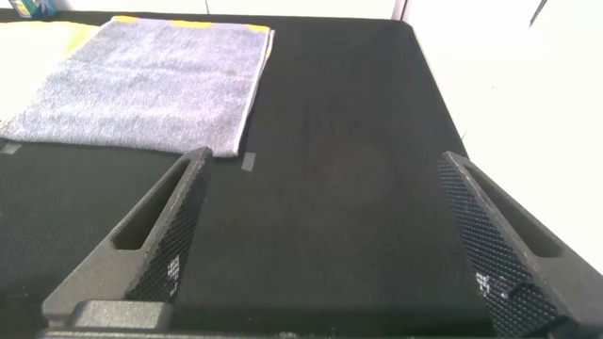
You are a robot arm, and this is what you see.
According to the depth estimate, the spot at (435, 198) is 0.36m from the camera.
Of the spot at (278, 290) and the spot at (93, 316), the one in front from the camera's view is the spot at (93, 316).
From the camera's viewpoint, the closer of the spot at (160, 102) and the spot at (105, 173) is the spot at (105, 173).
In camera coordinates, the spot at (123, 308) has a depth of 0.06m.
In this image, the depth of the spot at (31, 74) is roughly 0.50m.
